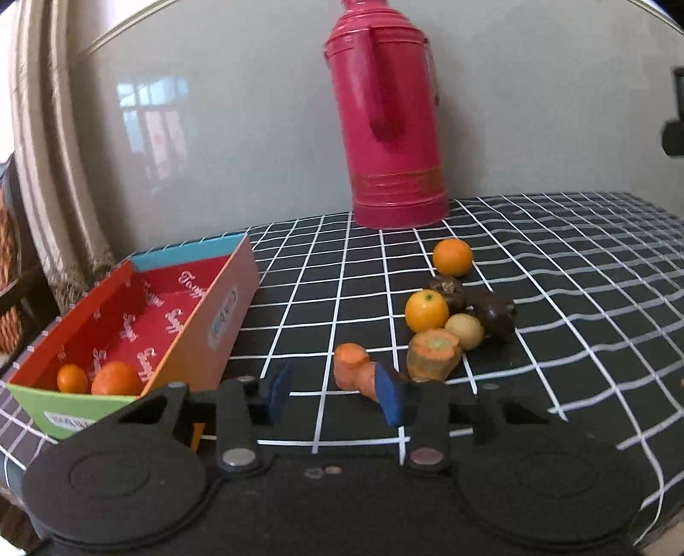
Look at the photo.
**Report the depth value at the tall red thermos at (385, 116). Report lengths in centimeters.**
32.6 cm.

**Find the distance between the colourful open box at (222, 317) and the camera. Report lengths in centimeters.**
22.7 cm.

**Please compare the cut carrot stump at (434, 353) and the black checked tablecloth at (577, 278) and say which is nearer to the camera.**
The cut carrot stump.

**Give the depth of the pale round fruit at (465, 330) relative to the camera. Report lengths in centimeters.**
18.2 cm.

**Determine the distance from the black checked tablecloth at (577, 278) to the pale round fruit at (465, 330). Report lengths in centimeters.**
16.2 cm.

